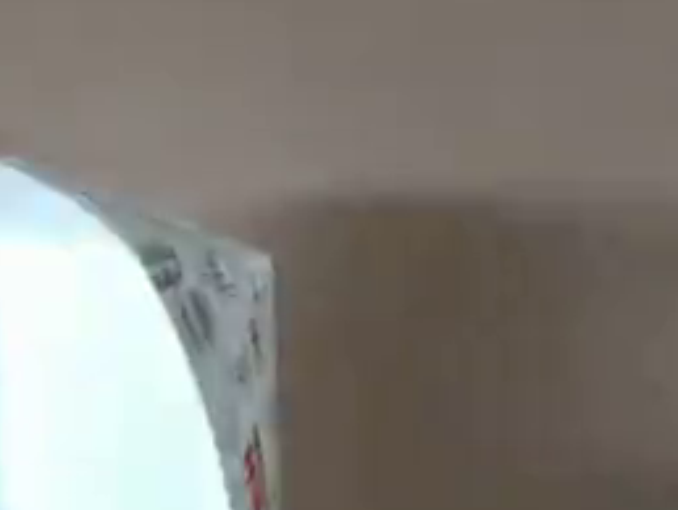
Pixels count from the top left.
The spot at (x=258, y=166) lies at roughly 0.310 m from the camera.
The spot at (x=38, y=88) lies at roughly 0.323 m from the camera.
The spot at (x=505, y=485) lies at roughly 0.296 m from the camera.
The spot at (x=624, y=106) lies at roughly 0.292 m from the camera.
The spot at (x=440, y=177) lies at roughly 0.301 m from the camera.
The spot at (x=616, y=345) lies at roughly 0.291 m from the camera.
